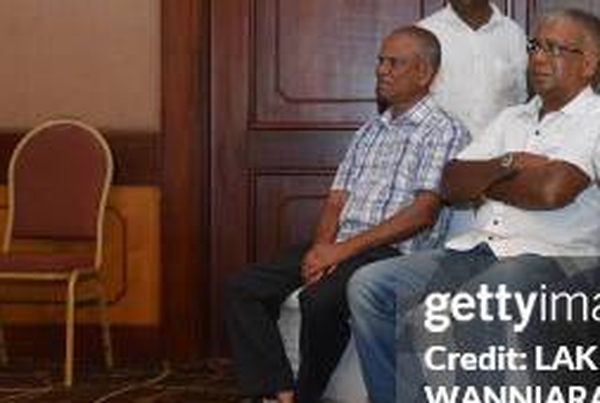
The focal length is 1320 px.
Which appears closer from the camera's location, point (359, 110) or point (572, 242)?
point (572, 242)

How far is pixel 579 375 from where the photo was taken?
271 centimetres

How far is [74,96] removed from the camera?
528 centimetres

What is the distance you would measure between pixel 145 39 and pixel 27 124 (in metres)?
0.59

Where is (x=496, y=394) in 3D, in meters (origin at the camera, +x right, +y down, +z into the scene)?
(0.52, 0.51, 3.51)

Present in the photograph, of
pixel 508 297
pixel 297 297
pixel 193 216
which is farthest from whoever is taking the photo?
pixel 193 216

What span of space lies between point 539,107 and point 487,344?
67cm

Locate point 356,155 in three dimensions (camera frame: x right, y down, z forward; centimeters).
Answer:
(18, -14, 409)

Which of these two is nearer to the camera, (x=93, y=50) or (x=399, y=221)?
(x=399, y=221)

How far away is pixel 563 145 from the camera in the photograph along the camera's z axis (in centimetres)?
343

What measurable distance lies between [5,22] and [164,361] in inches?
59.4

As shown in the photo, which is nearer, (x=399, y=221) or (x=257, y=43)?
(x=399, y=221)

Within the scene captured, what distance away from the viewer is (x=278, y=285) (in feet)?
13.1

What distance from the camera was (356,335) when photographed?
143 inches

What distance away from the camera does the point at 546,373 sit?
284 cm

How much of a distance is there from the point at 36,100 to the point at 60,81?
0.12 metres

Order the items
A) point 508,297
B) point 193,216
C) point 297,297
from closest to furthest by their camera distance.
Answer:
point 508,297
point 297,297
point 193,216

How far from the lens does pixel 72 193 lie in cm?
508

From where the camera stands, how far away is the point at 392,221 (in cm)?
383

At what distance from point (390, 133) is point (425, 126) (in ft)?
0.42

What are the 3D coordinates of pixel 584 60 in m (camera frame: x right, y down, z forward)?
(0.74, -0.37, 3.46)

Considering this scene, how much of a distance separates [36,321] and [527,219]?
8.25 feet

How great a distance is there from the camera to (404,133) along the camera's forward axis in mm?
3925
